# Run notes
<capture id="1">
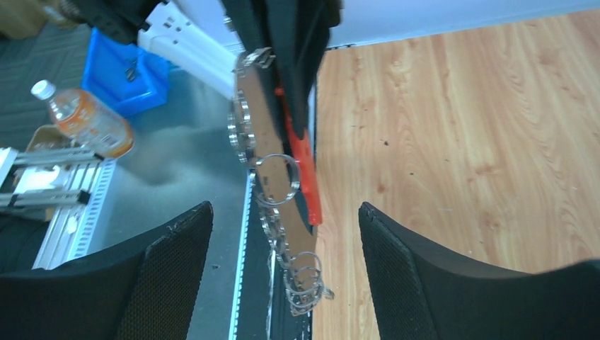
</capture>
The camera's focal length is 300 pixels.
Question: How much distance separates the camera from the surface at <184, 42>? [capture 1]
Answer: About 41.4 cm.

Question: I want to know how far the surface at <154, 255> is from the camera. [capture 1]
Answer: About 8.8 cm.

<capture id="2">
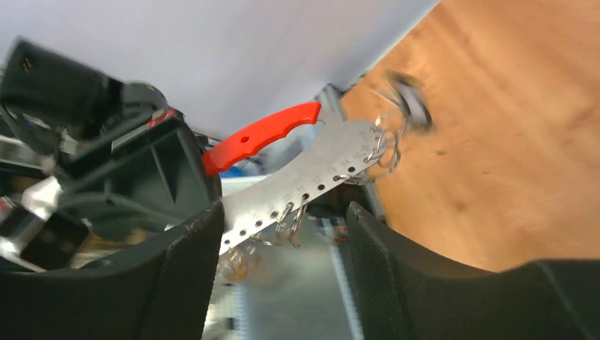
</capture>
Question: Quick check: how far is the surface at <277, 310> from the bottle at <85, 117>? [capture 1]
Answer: About 51.3 cm.

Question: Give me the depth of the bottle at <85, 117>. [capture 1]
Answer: About 58.9 cm.

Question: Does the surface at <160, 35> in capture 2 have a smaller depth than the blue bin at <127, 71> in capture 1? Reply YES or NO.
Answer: YES.

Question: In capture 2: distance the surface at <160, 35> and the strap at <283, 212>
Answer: About 55.0 cm.

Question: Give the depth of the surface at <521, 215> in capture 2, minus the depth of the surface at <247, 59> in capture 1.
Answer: 22.6 cm.

